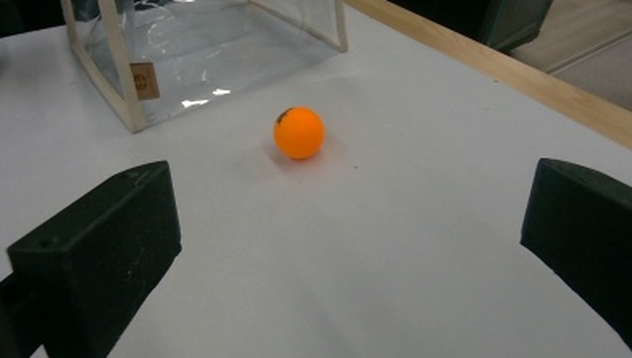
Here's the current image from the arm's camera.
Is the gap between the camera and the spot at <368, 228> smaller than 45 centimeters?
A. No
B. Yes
B
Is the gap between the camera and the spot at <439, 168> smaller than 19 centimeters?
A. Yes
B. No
B
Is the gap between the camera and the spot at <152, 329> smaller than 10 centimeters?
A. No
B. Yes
A
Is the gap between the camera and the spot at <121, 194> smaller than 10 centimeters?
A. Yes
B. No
A
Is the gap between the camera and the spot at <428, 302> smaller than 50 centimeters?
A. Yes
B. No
A
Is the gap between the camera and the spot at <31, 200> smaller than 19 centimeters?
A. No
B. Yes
A
